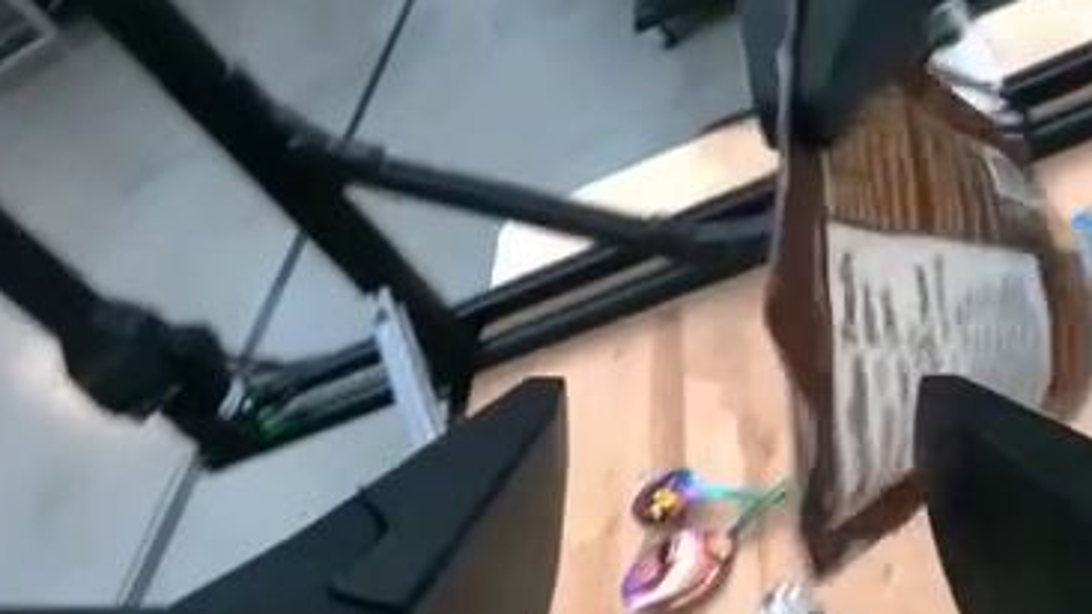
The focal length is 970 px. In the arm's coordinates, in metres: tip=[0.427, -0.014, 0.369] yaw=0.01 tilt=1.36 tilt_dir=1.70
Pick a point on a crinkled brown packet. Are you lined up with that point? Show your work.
Crinkled brown packet: at (908, 314)
Spot straight below the gripper: (804, 506)
Gap right in the image ≈ 0.020 m
Gap up in the image ≈ 0.022 m
Image right, in the arm's axes = (cos(yaw), sin(yaw)) = (cos(0.01), sin(0.01)) = (1.000, 0.010)
Image up, in the arm's axes = (-sin(yaw), cos(yaw)) = (-0.010, 1.000)
Move = gap right * image right + gap up * image up = 0.020 * (1.000, 0.010) + 0.022 * (-0.010, 1.000) = (0.020, 0.022) m
Goal = tip + move = (0.427, -0.014) + (0.020, 0.022) = (0.447, 0.008) m
Distance to move = sqrt(0.020^2 + 0.022^2) = 0.030 m
Lined up (within 0.02 m)? 0.030 >= 0.02, so no
